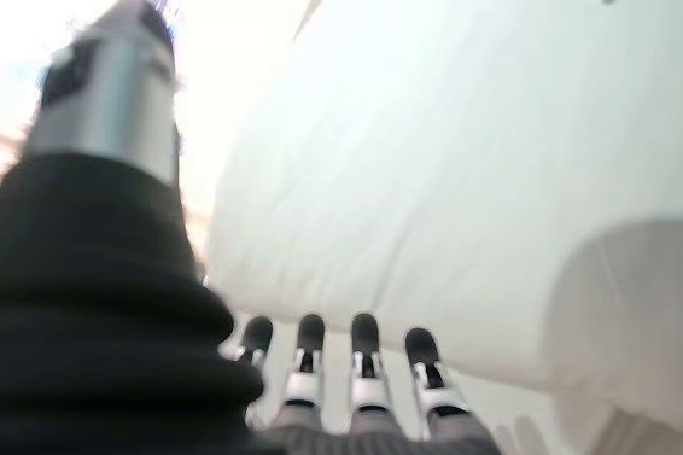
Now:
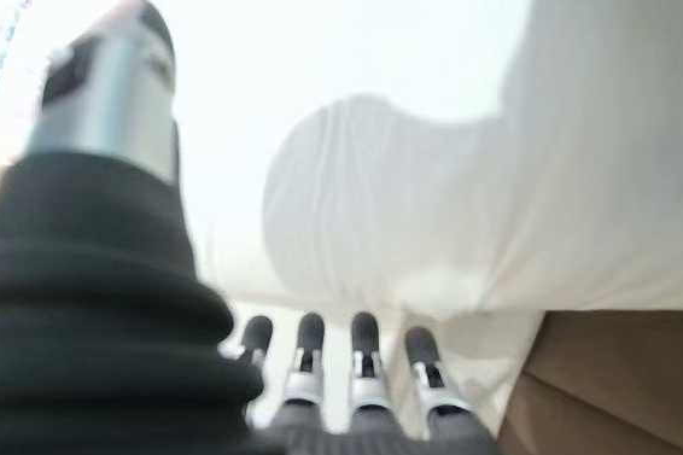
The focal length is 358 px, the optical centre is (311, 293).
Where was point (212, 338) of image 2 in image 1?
on the gripper
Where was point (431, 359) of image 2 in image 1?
on the gripper
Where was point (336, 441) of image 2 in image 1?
on the gripper
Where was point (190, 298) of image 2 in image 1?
on the gripper
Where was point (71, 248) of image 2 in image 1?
on the gripper
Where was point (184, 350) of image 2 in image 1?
on the gripper
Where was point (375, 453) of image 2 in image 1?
on the gripper
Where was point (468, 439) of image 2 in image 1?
on the gripper
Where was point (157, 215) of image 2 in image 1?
on the gripper
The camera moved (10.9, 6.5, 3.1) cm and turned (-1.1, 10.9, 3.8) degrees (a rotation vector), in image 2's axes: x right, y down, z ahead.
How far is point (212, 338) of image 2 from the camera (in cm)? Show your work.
In image 1: it moves with the camera, so can't triangulate
Depth by eye ≈ 6.7 cm
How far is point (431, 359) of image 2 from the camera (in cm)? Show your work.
In image 1: it moves with the camera, so can't triangulate
Depth by eye ≈ 12.9 cm
